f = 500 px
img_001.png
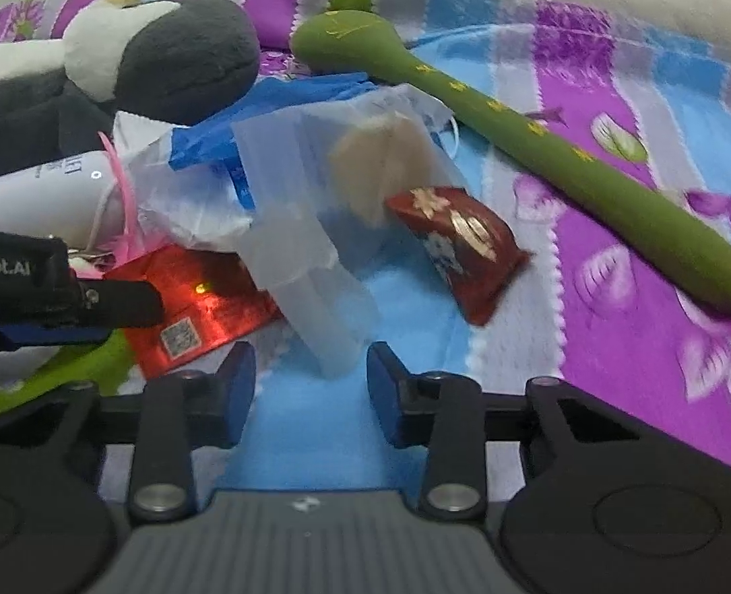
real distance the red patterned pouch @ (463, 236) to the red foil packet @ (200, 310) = 4.5 in.
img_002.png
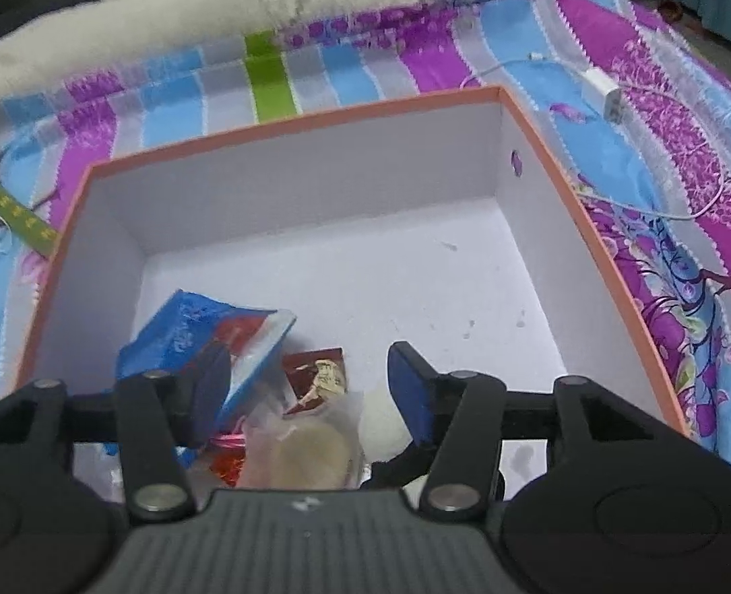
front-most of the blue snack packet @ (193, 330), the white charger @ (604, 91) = The blue snack packet.
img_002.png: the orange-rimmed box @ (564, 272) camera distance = 12.0 in.
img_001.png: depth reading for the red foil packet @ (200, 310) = 8.1 in.
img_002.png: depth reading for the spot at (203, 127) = 20.8 in.
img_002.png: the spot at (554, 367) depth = 13.2 in.
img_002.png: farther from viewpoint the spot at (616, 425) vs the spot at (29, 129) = The spot at (29, 129).
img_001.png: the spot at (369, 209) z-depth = 8.4 in.
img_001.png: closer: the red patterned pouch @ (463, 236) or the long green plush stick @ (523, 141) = The red patterned pouch.
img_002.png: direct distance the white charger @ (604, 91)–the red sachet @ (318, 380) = 16.5 in.
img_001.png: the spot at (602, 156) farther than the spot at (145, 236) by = 2.4 in.
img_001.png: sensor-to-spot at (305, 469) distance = 6.1 in.
